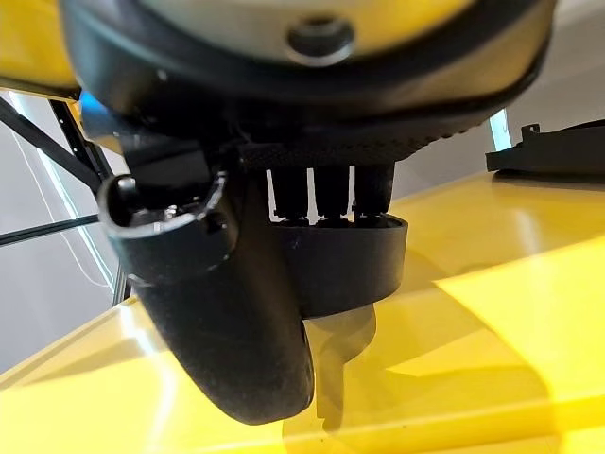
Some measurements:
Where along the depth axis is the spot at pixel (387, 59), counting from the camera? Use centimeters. 4.6 cm
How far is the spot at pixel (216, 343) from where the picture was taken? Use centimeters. 6.2 cm
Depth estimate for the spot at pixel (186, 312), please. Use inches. 2.3 in
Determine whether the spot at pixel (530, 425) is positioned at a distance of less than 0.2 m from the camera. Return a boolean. True
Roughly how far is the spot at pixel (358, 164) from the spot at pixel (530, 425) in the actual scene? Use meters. 0.079 m
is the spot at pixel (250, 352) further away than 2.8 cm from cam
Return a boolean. True
